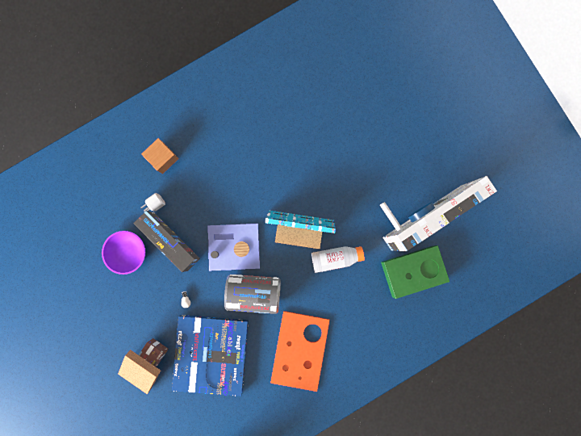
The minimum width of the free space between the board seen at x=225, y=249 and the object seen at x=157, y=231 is 20 mm.
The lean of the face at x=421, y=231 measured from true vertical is 90°.
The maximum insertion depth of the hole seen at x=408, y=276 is 6 mm.
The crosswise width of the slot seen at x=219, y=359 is 51 mm.
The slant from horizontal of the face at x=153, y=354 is 1°.
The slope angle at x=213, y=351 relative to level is 0°.
